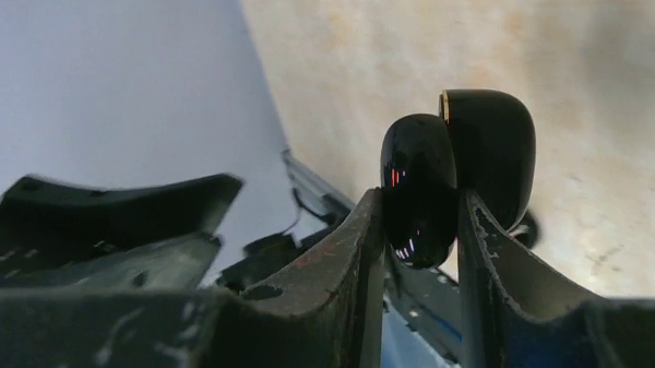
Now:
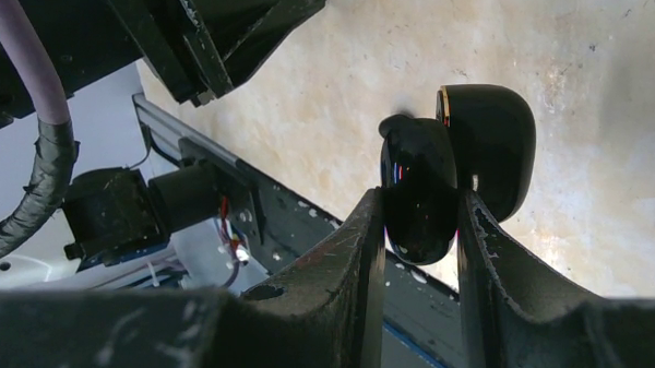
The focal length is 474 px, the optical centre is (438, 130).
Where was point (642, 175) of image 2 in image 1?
out of view
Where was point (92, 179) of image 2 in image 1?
[253, 248]
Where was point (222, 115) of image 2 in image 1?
[355, 180]
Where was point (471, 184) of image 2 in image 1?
moved
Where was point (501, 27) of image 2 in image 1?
[610, 140]
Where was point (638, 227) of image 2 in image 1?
out of view
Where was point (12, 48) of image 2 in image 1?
moved
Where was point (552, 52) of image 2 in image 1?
out of view
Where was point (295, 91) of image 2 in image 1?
hidden
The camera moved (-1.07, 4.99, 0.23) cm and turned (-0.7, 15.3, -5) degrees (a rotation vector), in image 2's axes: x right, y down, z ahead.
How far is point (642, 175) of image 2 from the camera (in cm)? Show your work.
In image 1: out of view, so can't triangulate
Estimated depth ~ 17.9 cm
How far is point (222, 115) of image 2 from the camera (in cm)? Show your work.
In image 1: (355, 180)
Lens distortion: small
Without the rotation = (355, 180) rotated by (0.7, -15.3, 5) degrees = (211, 164)
Disparity in y = 164 - 115 = 49 px
Pixels from centre = 164 - 130 = 34 px
Depth = (focal length * move down - pixels from centre * move ahead) / disparity = (474 * 4.99 - 34 * 0.23) / 49 = (2365.26 - 7.82) / 49 = 2357.44 / 49 = 48.1 cm
